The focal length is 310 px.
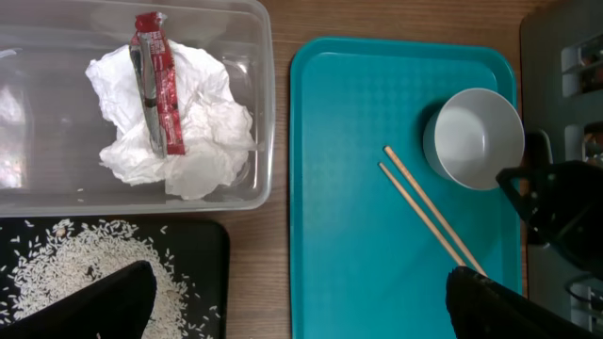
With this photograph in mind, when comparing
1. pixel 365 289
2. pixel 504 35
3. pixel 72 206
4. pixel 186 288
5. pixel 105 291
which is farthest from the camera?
pixel 504 35

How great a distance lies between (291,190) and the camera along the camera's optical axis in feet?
1.190

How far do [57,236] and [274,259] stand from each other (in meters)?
0.237

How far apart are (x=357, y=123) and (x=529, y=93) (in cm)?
24.8

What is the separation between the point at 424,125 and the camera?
0.401 metres

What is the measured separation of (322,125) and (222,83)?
5.03 inches

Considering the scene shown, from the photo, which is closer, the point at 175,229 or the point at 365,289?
the point at 175,229

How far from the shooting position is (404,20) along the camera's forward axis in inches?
15.87

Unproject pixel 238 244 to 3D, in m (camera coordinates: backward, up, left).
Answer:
(-0.360, -0.087, 0.075)

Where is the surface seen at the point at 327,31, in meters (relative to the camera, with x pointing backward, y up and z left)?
(-0.386, 0.176, -0.032)

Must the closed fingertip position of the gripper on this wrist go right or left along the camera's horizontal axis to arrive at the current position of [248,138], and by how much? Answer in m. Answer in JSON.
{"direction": "left", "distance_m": 0.058}

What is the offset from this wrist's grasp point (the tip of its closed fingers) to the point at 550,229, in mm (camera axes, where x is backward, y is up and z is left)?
(-156, -15, -207)

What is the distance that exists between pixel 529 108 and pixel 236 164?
1.309 ft

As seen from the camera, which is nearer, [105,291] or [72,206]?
[105,291]

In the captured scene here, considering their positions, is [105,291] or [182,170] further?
[182,170]

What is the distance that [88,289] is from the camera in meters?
0.072

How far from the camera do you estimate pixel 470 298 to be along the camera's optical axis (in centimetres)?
8.3

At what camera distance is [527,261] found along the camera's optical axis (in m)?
0.420

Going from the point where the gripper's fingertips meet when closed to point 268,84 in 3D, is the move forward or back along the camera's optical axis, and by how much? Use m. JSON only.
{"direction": "forward", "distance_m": 0.223}

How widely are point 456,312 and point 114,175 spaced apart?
35.8 centimetres

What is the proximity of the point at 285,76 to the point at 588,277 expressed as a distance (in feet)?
1.390

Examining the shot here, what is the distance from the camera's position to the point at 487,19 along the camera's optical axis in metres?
0.423

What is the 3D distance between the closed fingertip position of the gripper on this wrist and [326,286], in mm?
299

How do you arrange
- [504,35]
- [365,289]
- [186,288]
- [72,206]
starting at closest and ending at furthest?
1. [72,206]
2. [186,288]
3. [365,289]
4. [504,35]

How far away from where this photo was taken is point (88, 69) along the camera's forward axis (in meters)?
0.321

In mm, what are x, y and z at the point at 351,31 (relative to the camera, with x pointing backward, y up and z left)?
(-391, 179, -64)

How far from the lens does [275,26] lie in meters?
0.376
